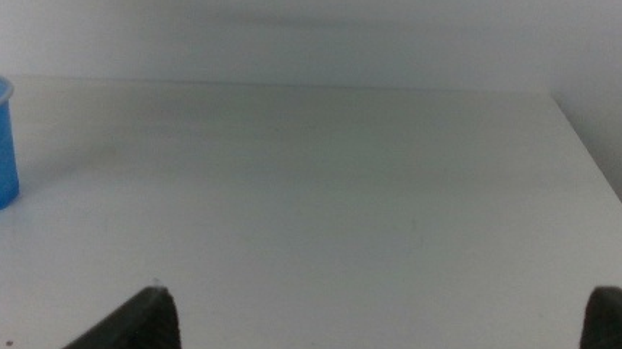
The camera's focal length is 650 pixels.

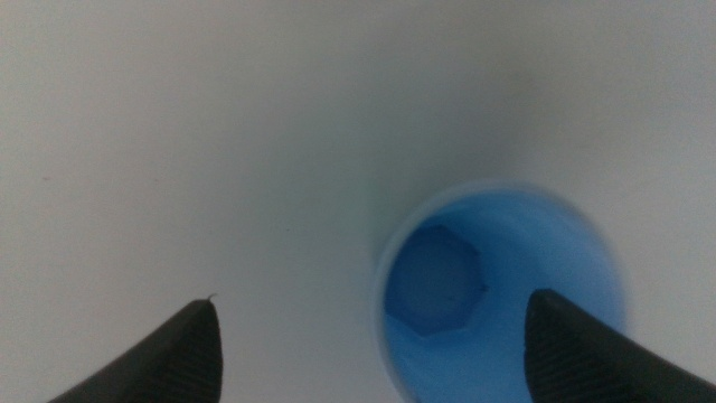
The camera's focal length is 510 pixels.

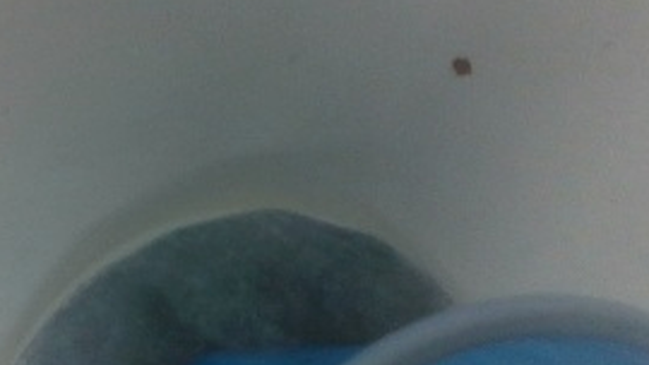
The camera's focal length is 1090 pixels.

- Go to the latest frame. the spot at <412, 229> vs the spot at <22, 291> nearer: spot at <22, 291>
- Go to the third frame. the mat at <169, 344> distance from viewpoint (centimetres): 16.8
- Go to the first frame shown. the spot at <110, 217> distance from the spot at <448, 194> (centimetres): 23.6
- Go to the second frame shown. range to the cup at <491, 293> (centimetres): 20.9
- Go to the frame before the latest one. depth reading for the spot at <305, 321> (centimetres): 20.3
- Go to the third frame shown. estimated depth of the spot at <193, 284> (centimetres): 17.0
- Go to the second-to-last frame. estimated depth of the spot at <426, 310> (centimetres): 20.8
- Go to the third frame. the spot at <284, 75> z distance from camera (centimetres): 17.9
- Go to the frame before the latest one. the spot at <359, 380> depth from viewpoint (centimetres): 20.4
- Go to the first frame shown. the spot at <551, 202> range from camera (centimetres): 47.1
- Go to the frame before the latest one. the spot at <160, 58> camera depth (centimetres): 20.3
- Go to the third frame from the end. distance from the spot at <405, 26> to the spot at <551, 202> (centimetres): 23.2
